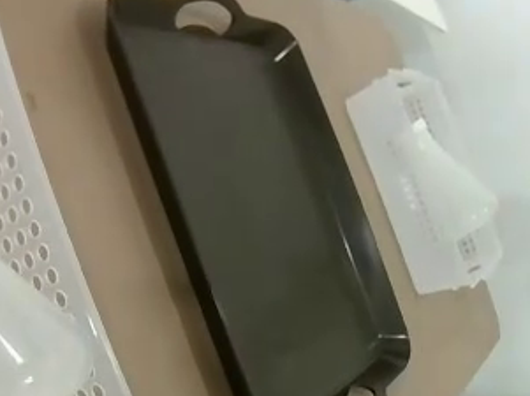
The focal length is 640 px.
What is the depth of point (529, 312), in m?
1.66
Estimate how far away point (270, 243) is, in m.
0.55
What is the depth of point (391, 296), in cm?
66.4
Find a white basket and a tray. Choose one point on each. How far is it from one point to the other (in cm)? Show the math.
White basket: pixel (442, 210), depth ≈ 77.6 cm
Tray: pixel (242, 152), depth ≈ 55.5 cm
Difference in the image plane ≈ 24.5 cm
Depth difference = 77.6 − 55.5 = 22.1 cm
Distance = √(difference in the image plane² + depth difference²) = √(24.5² + 22.1²) = 33.0 cm
